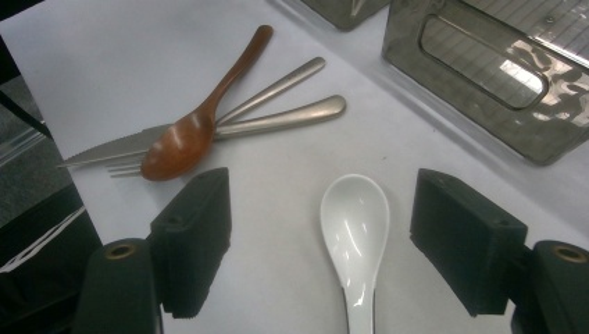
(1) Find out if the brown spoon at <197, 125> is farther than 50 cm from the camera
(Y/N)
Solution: N.
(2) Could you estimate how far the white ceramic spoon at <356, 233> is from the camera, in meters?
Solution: Roughly 0.20 m.
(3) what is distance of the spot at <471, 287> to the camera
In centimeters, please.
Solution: Roughly 7 cm.
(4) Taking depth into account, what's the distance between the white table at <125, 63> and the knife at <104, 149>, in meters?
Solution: Roughly 0.10 m.
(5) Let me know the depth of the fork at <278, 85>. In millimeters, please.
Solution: Roughly 256 mm.
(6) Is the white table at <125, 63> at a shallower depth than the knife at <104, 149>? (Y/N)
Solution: N.
